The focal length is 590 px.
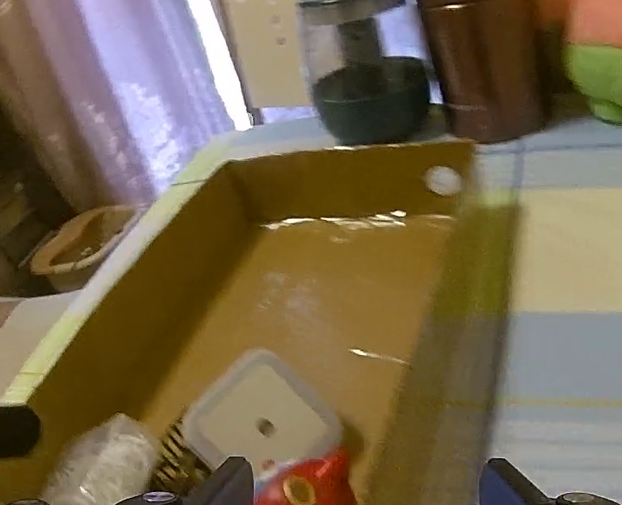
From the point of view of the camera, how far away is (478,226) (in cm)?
39.5

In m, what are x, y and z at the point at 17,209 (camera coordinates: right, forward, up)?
(-1.126, 2.098, 0.193)

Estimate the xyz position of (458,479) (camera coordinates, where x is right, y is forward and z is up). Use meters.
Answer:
(0.070, 0.265, -0.108)

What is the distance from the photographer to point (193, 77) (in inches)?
65.71

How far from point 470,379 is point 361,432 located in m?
0.07

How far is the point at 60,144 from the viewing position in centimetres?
201.5

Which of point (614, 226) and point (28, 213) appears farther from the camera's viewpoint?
point (28, 213)

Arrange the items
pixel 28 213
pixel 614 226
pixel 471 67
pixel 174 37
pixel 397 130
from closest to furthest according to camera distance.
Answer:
pixel 614 226
pixel 471 67
pixel 397 130
pixel 174 37
pixel 28 213

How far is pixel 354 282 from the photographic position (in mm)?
415

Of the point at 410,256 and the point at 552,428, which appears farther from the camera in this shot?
the point at 410,256

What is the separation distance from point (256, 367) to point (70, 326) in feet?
0.91

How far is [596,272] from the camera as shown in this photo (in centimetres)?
34.8

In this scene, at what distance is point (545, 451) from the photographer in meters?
0.26

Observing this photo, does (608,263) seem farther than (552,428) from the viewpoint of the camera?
Yes

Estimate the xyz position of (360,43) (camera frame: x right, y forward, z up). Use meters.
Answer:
(0.044, 0.552, 0.203)

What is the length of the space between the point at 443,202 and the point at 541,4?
24.0 cm

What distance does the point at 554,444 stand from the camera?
0.26m

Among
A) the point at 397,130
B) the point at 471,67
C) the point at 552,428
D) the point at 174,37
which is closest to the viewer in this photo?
the point at 552,428

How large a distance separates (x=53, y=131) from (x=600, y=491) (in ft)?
6.96

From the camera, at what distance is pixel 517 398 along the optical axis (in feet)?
0.96

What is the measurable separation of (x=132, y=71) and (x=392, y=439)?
67.95 inches

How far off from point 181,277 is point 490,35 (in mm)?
332

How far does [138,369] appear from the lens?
15.36 inches
